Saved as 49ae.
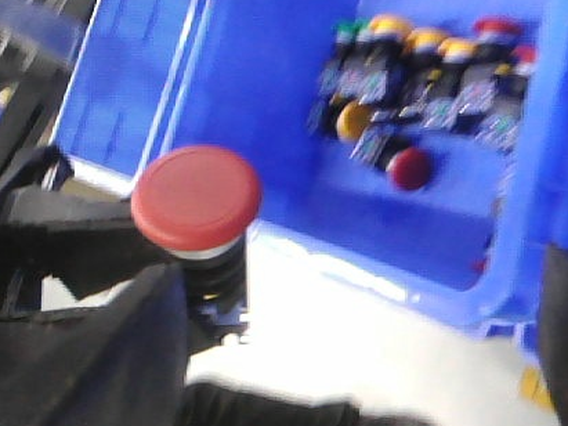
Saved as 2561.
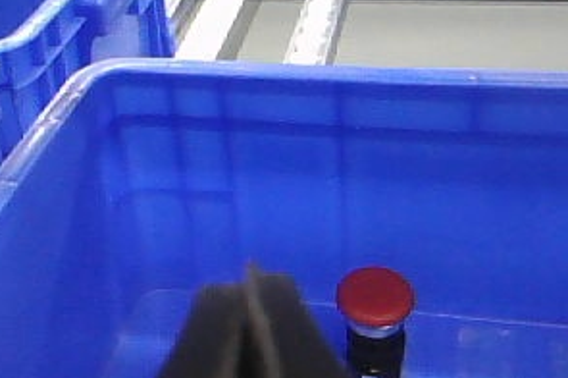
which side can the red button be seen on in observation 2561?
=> right
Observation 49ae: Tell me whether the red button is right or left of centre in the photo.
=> left
